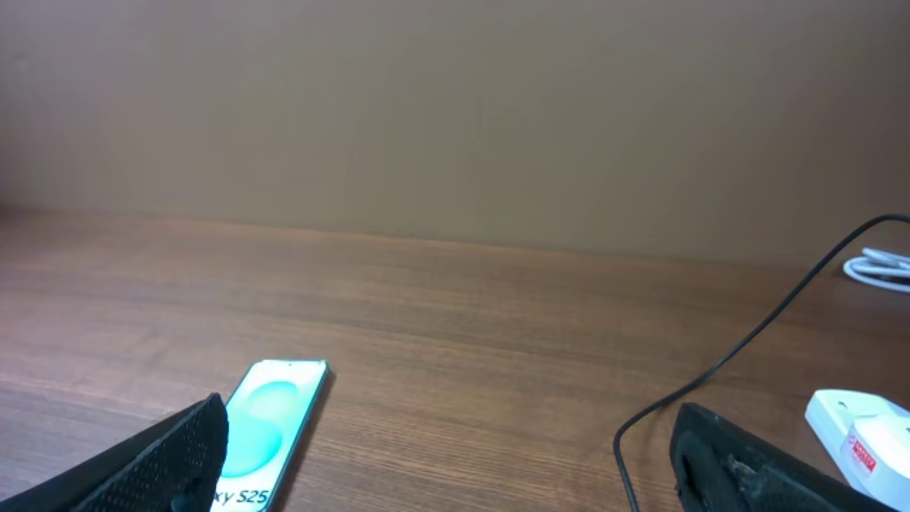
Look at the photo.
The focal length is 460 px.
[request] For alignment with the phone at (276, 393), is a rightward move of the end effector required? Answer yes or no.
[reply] No
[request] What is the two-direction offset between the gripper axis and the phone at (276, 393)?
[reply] Move the gripper 0.139 metres to the left and 0.178 metres down.
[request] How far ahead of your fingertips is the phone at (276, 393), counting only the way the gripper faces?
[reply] Still 0.211 metres.
